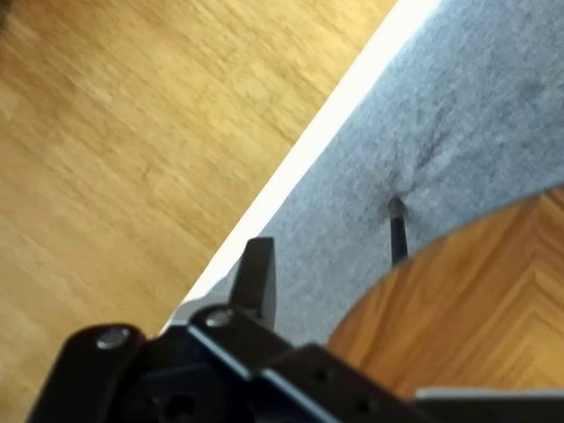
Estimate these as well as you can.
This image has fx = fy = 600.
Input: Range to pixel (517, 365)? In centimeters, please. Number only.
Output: 32.8
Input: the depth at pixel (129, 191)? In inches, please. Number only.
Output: 68.0
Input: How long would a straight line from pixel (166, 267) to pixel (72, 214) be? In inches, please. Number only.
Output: 13.2
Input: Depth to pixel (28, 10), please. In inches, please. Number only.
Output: 62.9
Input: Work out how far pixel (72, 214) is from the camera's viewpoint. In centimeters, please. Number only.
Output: 185.3
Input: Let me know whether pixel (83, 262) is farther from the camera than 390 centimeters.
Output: no
